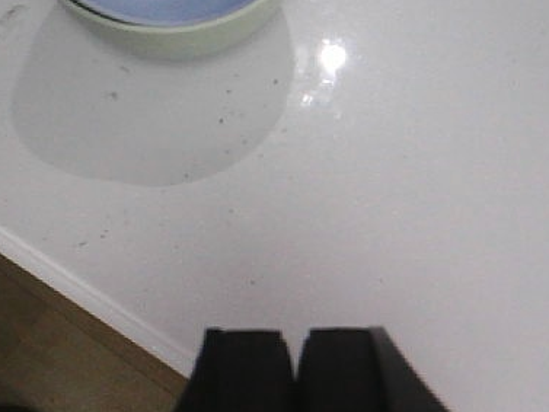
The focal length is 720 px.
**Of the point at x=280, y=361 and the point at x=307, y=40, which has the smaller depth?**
point at x=280, y=361

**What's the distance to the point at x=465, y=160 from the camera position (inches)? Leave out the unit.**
13.9

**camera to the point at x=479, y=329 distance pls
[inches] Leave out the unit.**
12.7

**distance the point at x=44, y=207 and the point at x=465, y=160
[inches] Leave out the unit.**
8.0

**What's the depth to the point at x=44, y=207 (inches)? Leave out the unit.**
13.3

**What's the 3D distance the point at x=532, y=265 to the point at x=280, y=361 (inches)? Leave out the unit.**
10.3

